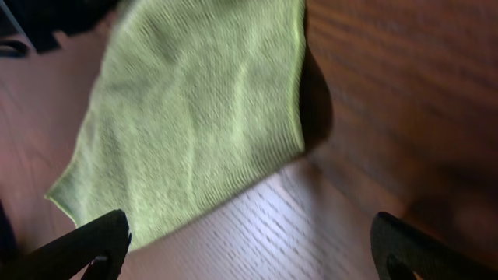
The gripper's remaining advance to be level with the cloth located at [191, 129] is 8.4 centimeters.
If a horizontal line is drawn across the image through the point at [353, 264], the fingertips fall above it.
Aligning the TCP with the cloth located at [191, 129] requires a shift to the left.
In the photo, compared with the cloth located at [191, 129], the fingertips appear lower.
